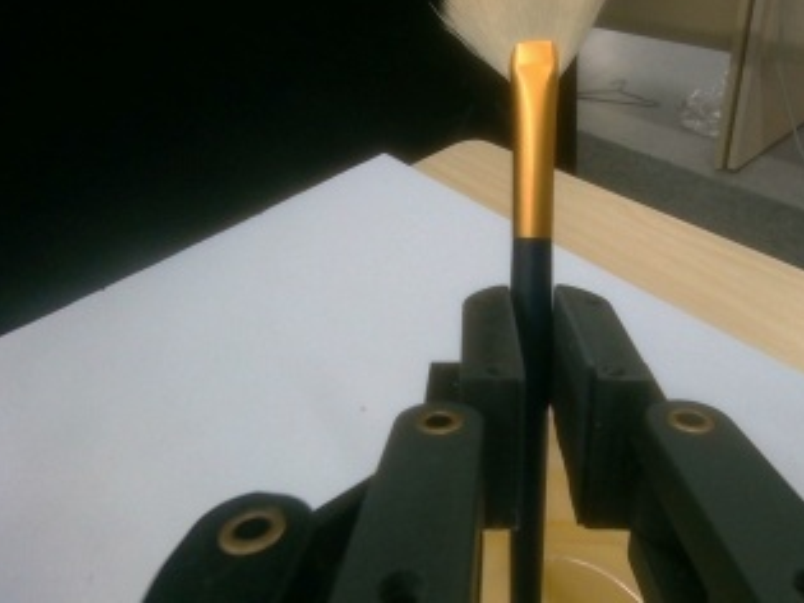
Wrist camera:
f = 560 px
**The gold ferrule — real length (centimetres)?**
About 3.0 centimetres

